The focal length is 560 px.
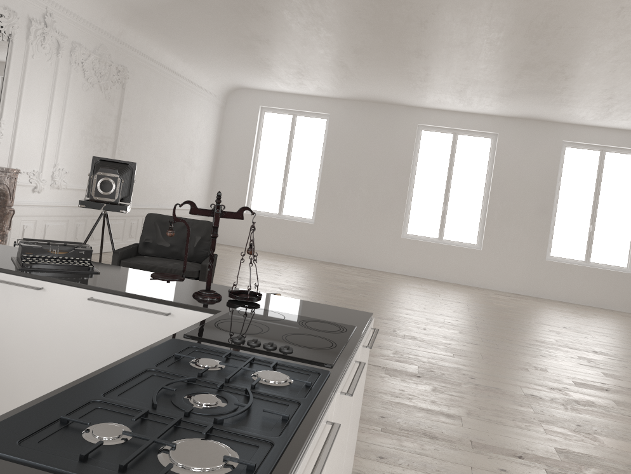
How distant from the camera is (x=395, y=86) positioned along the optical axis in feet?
35.6

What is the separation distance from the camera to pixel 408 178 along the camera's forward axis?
41.9 ft

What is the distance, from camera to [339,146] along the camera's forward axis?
13.0m

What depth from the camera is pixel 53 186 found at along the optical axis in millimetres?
7829

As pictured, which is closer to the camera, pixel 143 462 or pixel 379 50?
pixel 143 462

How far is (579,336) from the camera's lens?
8229mm

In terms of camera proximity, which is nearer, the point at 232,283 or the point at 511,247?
the point at 232,283

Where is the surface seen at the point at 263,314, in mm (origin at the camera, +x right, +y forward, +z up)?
(-214, 2352, -320)

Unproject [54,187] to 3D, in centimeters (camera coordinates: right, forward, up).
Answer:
(-367, 785, 70)

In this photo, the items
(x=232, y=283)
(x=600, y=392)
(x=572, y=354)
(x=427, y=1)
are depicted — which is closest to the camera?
(x=600, y=392)

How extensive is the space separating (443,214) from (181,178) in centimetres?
589

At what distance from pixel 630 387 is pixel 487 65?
4967 mm

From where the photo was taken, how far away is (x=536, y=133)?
40.1 ft

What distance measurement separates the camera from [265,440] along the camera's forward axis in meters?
1.19

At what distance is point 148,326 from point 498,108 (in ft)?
34.7

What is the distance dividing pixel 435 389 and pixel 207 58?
827cm

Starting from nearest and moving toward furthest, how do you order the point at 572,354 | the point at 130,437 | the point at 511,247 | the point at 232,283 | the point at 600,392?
the point at 130,437, the point at 600,392, the point at 572,354, the point at 232,283, the point at 511,247

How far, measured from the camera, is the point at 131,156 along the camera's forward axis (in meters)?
9.76

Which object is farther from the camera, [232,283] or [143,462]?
[232,283]

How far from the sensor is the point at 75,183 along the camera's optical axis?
27.4 feet

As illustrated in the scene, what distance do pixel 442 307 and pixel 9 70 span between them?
22.8 feet

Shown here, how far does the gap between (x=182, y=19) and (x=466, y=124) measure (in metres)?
6.89

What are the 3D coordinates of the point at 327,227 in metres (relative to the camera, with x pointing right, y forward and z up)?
(0.27, 13.18, 0.22)
